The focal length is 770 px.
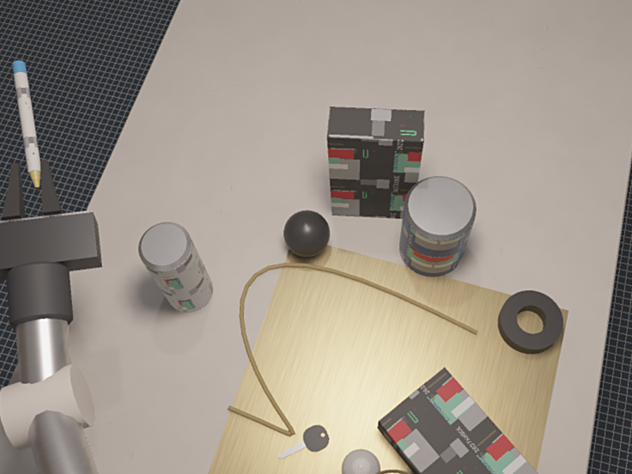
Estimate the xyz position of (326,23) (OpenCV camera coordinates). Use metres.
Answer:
(0.014, -0.285, 1.027)

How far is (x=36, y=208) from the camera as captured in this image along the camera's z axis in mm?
1934

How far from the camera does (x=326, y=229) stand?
858mm

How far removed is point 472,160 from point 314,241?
0.757 ft

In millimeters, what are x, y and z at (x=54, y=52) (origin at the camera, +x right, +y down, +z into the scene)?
(-723, -509, 2134)

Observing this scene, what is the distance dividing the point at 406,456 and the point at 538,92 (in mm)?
491

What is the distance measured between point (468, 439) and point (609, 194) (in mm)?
350

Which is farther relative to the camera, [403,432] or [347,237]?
[347,237]

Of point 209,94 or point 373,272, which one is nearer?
point 373,272

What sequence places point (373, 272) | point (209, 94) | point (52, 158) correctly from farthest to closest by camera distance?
point (52, 158) > point (209, 94) > point (373, 272)

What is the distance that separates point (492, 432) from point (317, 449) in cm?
18.0

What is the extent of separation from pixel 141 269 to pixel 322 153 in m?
0.259

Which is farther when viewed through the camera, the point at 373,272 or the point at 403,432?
the point at 373,272

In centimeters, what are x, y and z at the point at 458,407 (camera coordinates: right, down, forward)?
(14.3, 17.1, 76.8)

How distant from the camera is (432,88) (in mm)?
976

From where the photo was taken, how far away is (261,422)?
807mm

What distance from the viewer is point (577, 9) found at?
3.336 feet

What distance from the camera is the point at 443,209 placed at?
783 millimetres

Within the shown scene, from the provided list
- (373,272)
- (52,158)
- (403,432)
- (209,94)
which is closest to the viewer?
(403,432)

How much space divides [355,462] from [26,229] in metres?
0.380

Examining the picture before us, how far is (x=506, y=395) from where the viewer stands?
2.661 ft

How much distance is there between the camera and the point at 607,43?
39.07 inches

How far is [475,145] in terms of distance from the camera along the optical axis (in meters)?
0.939
